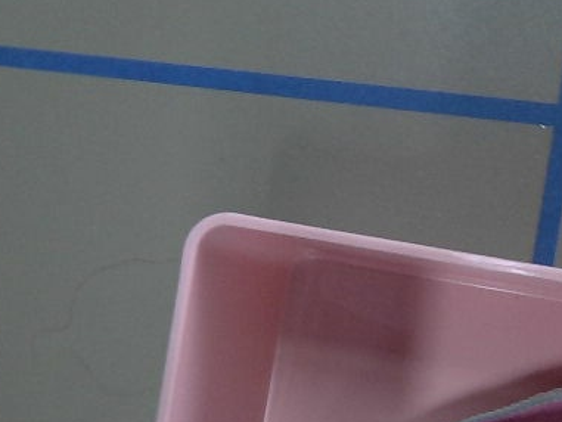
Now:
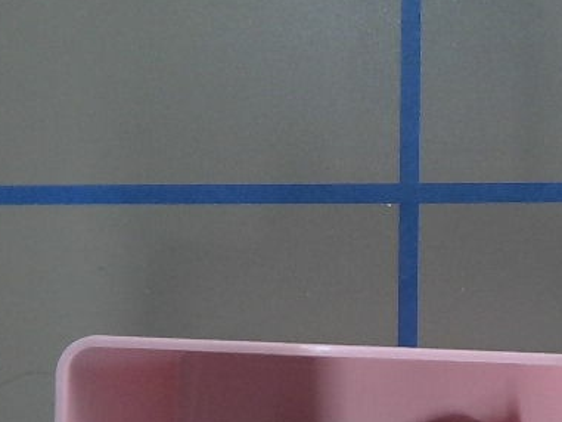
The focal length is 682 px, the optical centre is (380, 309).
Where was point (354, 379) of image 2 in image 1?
[476, 310]
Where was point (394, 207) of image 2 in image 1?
[548, 130]
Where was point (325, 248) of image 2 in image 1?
[464, 166]
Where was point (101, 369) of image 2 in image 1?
[226, 252]
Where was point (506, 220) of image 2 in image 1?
out of view
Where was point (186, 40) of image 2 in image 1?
out of view
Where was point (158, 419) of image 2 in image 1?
[266, 324]
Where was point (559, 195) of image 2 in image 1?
out of view
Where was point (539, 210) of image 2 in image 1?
out of view
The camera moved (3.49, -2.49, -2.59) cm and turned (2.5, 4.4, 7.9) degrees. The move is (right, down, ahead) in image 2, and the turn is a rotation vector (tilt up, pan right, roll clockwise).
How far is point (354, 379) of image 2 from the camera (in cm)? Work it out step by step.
In image 1: (476, 310)
Lens distortion: small
With the camera's turn undone = (476, 310) rotated by (-2.5, -4.4, -7.9) degrees = (425, 330)
Shift in x = 425 - 354 = 71 px
Pixels from centre = 425 - 380 = 45 px
Depth = (focal length · move right - pixels from centre · move ahead) / shift = (682 · 3.49 - 45 · (-2.59)) / 71 = (2380.18 - (-116.55)) / 71 = 2496.73 / 71 = 35.2 cm
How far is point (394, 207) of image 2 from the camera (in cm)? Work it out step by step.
In image 1: (548, 130)
Lens distortion: small
With the camera's turn undone = (548, 130) rotated by (-2.5, -4.4, -7.9) degrees = (469, 146)
Shift in x = 469 - 394 = 75 px
Pixels from centre = 469 - 380 = 89 px
Depth = (focal length · move right - pixels from centre · move ahead) / shift = (682 · 3.49 - 89 · (-2.59)) / 75 = (2380.18 - (-230.51)) / 75 = 2610.69 / 75 = 34.8 cm
